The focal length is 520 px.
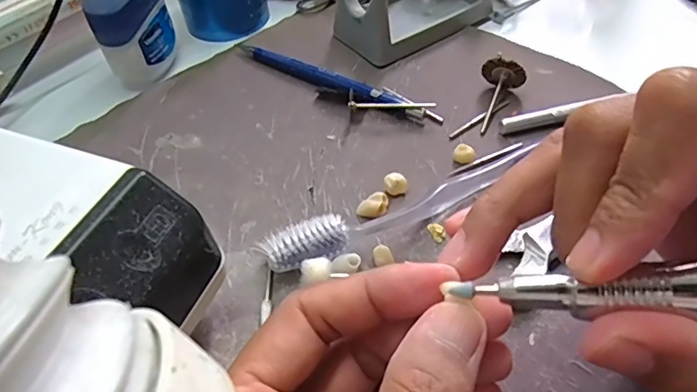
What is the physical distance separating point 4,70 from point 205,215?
0.16 metres

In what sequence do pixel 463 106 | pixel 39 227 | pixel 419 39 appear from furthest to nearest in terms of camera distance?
pixel 419 39, pixel 463 106, pixel 39 227

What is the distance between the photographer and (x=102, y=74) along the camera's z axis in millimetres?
331

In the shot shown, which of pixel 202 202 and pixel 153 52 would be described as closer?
pixel 202 202

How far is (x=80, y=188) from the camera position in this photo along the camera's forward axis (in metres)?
0.17

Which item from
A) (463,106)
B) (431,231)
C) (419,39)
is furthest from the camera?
(419,39)

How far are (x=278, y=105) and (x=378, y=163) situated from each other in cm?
7.6

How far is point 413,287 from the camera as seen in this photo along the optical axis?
0.14 m

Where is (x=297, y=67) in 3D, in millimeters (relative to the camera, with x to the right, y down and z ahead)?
(-31, -78, 312)

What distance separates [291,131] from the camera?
0.28 m

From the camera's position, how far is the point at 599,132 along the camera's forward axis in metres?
0.12

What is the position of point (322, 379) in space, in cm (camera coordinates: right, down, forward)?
(-0.8, 5.3, 14.8)

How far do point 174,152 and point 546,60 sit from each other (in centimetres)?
22.1

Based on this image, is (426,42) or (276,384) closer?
(276,384)

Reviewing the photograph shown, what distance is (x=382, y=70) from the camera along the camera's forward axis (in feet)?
1.03

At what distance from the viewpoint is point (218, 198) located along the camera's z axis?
0.25m

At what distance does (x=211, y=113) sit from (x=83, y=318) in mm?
243

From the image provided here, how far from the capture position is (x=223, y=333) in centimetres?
20.5

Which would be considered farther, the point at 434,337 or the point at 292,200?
the point at 292,200

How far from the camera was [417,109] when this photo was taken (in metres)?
0.28

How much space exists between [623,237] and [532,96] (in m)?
0.20

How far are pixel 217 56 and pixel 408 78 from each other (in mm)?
125

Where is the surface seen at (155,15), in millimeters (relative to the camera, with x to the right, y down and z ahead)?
(-114, -107, 305)
